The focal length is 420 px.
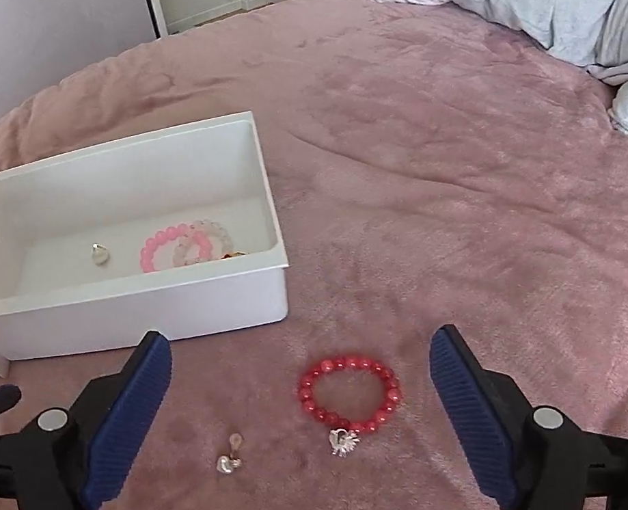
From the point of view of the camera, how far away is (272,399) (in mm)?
296

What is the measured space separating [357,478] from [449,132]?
1.368 ft

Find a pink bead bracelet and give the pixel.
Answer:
(167, 249)

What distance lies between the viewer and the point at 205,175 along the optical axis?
1.321ft

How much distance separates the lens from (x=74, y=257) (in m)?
0.398

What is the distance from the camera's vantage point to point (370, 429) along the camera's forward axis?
0.272 m

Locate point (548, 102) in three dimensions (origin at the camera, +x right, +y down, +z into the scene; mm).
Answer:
(360, -225, 537)

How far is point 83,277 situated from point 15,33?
1.511 metres

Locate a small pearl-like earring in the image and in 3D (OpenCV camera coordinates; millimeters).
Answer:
[229,456], at (-58, 143, 268)

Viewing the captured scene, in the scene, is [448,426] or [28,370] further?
[28,370]

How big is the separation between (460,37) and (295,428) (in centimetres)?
72.3

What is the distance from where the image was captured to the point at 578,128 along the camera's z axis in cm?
48.3

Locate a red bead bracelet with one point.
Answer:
[349, 393]

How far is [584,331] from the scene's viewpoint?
28.7 centimetres

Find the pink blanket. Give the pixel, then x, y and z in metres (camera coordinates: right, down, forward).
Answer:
(508,246), at (0.182, -0.005, 0.363)

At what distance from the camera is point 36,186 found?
0.357 metres

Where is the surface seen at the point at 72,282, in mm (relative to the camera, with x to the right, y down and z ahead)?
(-245, 32, 379)

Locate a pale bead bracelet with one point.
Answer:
(204,243)

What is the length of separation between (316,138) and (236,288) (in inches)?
10.78

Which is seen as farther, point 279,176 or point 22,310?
point 279,176

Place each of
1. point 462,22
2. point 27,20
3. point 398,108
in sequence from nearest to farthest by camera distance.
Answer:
point 398,108
point 462,22
point 27,20

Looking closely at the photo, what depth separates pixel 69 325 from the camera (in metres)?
0.282
